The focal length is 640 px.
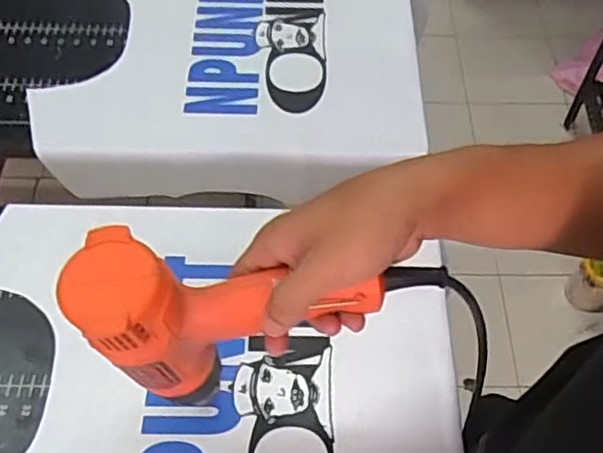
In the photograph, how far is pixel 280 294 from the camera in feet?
1.171

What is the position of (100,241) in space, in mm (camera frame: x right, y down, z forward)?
(-115, 9, 370)

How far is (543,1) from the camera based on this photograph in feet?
8.049

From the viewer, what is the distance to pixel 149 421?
0.546 meters

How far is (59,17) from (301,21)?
0.316 m

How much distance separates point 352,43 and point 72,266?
564 mm

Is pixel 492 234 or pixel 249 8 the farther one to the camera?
pixel 249 8

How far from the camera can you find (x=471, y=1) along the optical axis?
7.866ft

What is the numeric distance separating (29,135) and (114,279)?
0.446 m

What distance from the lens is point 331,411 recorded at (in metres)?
0.553

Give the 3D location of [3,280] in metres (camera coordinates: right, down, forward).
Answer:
(-0.292, 0.054, 0.629)

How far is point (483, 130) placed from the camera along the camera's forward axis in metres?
2.104

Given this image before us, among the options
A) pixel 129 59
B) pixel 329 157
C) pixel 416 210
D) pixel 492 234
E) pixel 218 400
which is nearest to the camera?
pixel 416 210

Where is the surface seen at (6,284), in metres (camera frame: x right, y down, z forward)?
(-0.288, 0.057, 0.627)

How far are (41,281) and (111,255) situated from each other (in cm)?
29.7

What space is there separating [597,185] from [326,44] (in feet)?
1.704

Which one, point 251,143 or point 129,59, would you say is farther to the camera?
point 129,59

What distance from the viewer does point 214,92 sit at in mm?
790

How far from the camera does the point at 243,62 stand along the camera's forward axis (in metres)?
0.820

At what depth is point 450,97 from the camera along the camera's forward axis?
81.51 inches

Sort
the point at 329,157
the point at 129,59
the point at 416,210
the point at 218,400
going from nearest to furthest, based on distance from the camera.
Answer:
the point at 416,210 → the point at 218,400 → the point at 329,157 → the point at 129,59

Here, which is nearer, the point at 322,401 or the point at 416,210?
the point at 416,210

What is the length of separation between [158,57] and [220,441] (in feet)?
1.638
